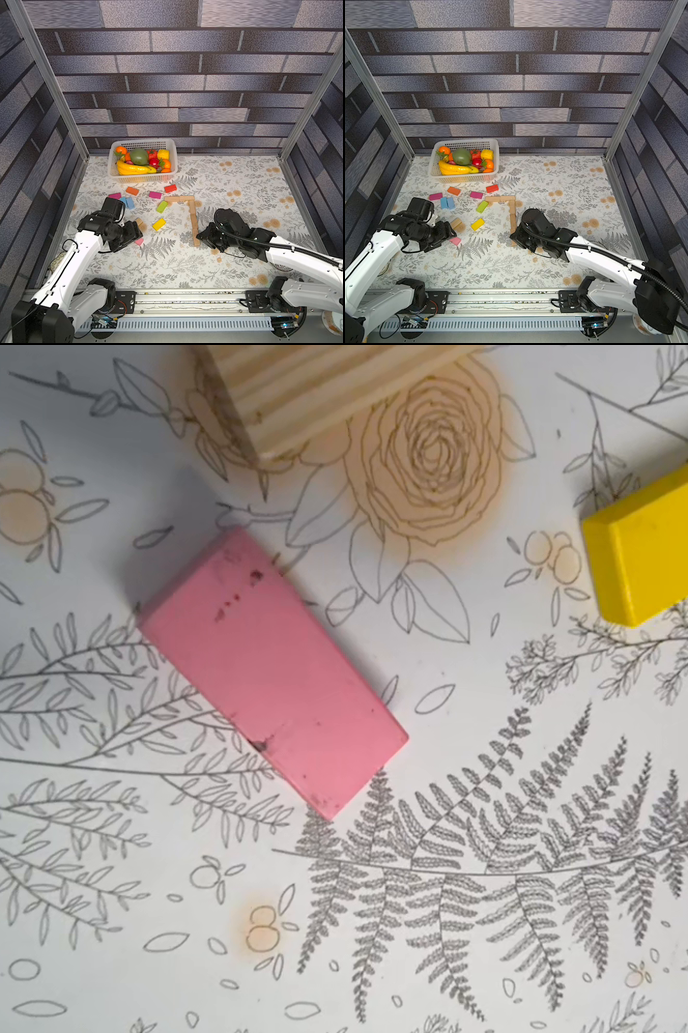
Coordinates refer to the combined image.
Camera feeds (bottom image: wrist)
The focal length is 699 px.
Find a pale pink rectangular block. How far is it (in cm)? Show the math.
Location: (270, 671)
Edge pixels: (185, 574), (379, 770)
Size in pixels = √((379 - 185)² + (770 - 574)²) = 276 px
Physical size ≈ 6.0 cm
Distance from the camera = focal length × physical size / size in pixels = 699 × 6.0 / 276 = 15.2 cm
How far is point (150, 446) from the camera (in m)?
0.14
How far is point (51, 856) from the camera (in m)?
0.16
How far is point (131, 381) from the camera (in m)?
0.14
